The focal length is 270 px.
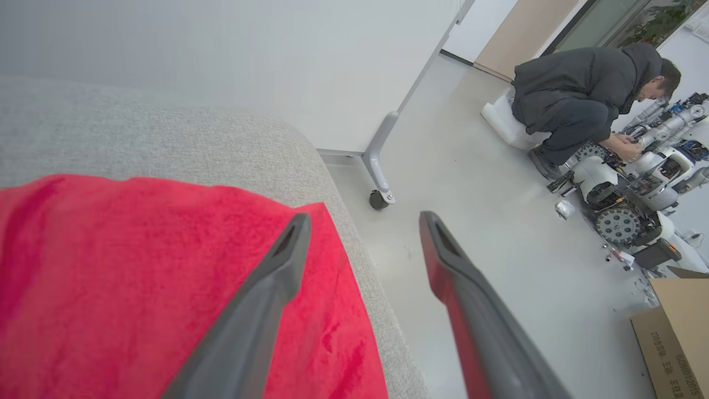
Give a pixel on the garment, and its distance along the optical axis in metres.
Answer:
(138, 277), 0.120 metres

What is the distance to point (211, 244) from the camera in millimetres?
131

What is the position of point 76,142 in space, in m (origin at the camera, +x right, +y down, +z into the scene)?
(-0.201, -0.041, 0.189)

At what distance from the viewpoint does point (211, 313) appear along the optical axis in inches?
4.91

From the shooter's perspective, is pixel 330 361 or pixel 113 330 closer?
pixel 113 330

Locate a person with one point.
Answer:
(576, 106)

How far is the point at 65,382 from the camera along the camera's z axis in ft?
0.316

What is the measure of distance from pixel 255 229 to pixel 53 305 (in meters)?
0.085

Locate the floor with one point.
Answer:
(471, 194)

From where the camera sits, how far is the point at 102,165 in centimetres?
18.6

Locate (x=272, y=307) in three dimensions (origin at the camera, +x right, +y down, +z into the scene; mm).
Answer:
(-22, 29, 72)

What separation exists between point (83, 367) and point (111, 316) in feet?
0.066

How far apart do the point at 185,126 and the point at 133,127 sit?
0.039 meters

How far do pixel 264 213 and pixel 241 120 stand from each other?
7.10 inches

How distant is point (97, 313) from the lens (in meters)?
0.109

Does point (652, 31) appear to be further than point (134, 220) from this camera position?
Yes

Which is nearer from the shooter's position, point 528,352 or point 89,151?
point 528,352

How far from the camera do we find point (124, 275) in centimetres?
11.8

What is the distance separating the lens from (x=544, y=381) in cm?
5.1

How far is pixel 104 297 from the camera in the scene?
0.112m
